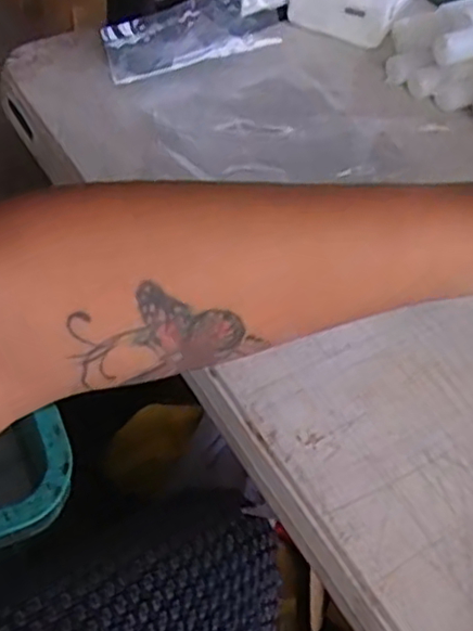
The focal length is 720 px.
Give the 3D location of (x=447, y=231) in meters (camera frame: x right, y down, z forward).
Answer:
(0.082, -0.032, 0.287)

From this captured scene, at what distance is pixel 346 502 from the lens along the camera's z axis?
38.8 centimetres

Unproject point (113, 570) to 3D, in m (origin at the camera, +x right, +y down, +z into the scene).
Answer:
(-0.087, 0.180, 0.503)

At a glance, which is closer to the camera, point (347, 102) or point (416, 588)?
point (416, 588)

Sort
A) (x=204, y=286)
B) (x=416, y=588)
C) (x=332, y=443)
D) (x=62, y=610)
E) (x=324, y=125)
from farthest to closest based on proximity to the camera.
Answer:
(x=324, y=125), (x=62, y=610), (x=332, y=443), (x=416, y=588), (x=204, y=286)

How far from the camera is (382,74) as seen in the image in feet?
2.08

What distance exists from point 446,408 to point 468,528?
0.238 feet

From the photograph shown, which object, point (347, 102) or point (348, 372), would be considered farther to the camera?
point (347, 102)

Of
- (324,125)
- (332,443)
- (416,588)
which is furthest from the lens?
(324,125)

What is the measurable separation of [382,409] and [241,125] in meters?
0.26

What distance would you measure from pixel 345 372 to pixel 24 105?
1.128 feet

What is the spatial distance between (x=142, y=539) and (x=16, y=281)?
1.094 ft

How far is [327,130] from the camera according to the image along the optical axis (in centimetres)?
57.0

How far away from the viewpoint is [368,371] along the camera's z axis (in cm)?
44.3

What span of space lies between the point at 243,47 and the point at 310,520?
0.41 metres

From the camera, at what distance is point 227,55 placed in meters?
0.61

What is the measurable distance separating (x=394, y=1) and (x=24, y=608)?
562 mm

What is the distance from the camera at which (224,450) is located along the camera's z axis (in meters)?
0.82

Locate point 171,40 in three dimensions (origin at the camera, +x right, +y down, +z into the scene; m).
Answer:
(-0.053, -0.223, 0.592)

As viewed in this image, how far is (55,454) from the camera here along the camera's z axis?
53.9cm

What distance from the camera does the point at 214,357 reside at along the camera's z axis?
11.80 inches

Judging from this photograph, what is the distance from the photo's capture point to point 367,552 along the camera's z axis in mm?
373

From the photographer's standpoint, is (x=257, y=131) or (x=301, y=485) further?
(x=257, y=131)
